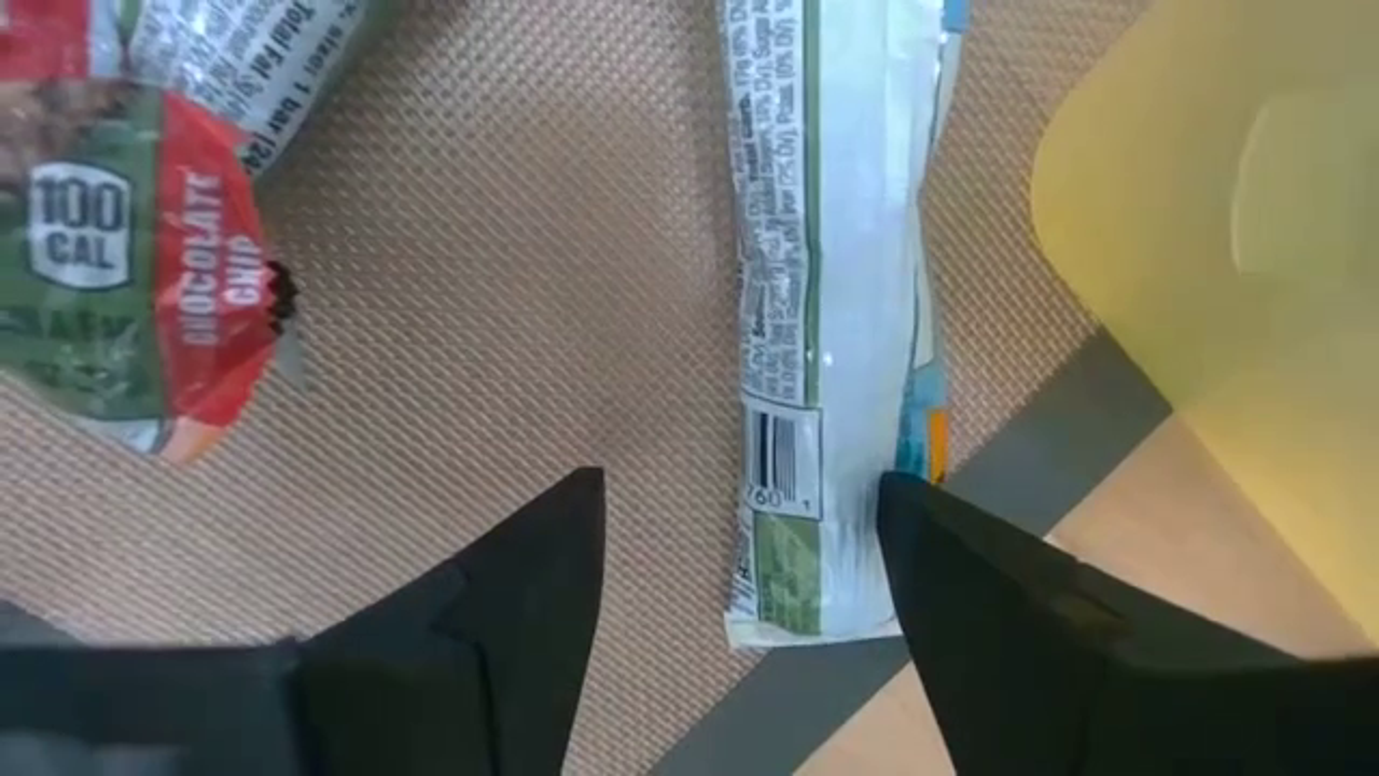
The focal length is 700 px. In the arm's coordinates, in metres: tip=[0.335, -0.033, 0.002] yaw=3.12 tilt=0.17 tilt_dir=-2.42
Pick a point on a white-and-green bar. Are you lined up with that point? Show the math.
White-and-green bar: pixel (830, 322)
Going straight down, the gripper lands at: (752, 494)
Offset right in the picture ≈ 0.008 m
Offset up in the picture ≈ 0.029 m
Picture right, in the arm's axes = (cos(yaw), sin(yaw)) = (cos(3.12), sin(3.12)) = (-1.000, 0.022)
Picture up, in the arm's axes = (-sin(yaw), cos(yaw)) = (-0.022, -1.000)
Move = offset right · picture right + offset up · picture up = 0.008 · (-1.000, 0.022) + 0.029 · (-0.022, -1.000) = (-0.009, -0.029) m
New position = tip + move = (0.335, -0.033) + (-0.009, -0.029) = (0.326, -0.062) m
Length of the move = √((-0.009)² + (-0.029)²) = 0.030 m
Lined up (within 0.02 m)? 0.030 ≥ 0.02, so no
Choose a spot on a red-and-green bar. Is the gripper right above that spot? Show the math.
Red-and-green bar: pixel (130, 279)
Going straight down, the gripper lands at: (752, 494)
Offset right in the picture ≈ -0.070 m
Offset up in the picture ≈ 0.038 m
Picture right, in the arm's axes = (cos(yaw), sin(yaw)) = (cos(3.12), sin(3.12)) = (-1.000, 0.022)
Picture up, in the arm's axes = (-sin(yaw), cos(yaw)) = (-0.022, -1.000)
Move = offset right · picture right + offset up · picture up = -0.070 · (-1.000, 0.022) + 0.038 · (-0.022, -1.000) = (0.069, -0.040) m
New position = tip + move = (0.335, -0.033) + (0.069, -0.040) = (0.404, -0.073) m
Length of the move = √(0.069² + (-0.040)²) = 0.080 m
Lined up (within 0.02 m)? 0.080 ≥ 0.02, so no
